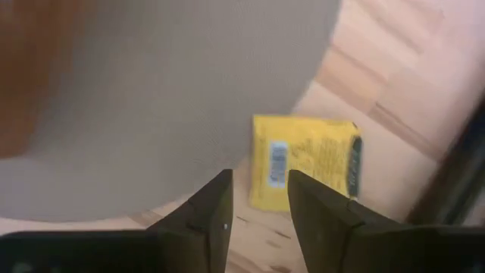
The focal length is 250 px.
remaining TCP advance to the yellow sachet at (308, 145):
6.3 centimeters.
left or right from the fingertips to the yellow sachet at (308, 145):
Right.
